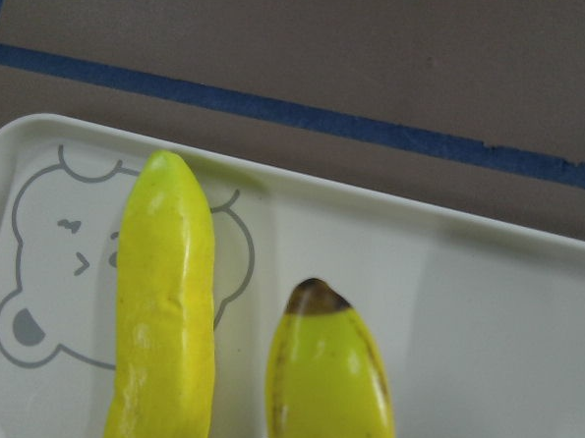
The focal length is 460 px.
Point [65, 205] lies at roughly 20.4cm from the camera.
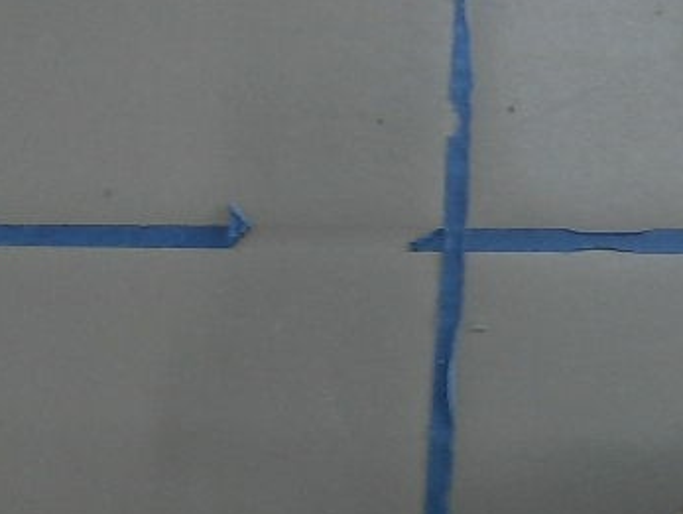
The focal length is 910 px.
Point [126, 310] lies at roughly 38.4cm from the camera.
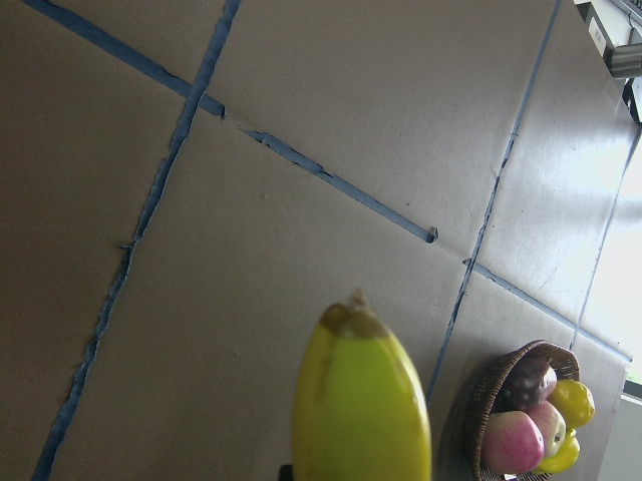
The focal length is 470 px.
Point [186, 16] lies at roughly 30.4cm from the camera.
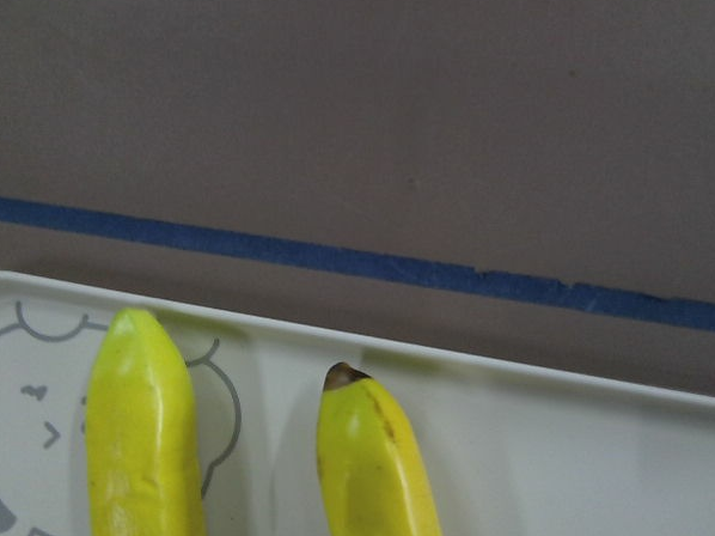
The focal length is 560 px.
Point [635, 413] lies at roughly 19.8cm from the camera.
